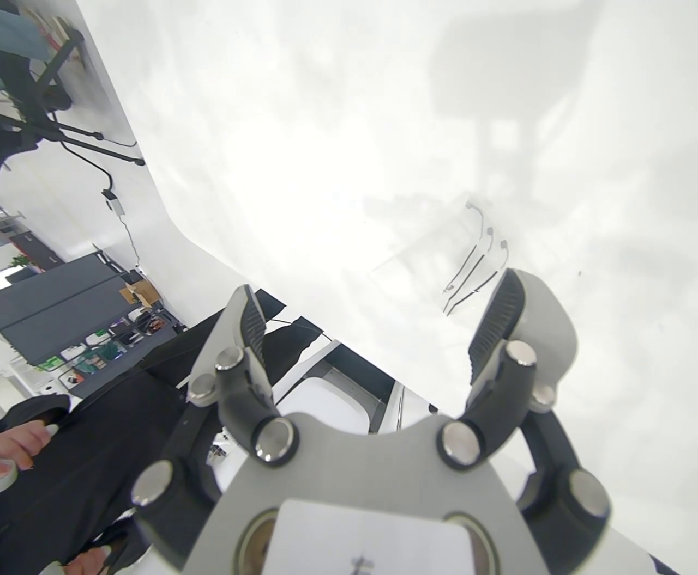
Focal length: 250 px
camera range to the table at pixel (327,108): 7.2 in
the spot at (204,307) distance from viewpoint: 123.0 in
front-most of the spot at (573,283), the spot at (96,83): The spot at (573,283)
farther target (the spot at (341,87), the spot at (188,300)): The spot at (188,300)
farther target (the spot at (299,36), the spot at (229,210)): The spot at (229,210)
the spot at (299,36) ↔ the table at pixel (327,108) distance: 1.7 in
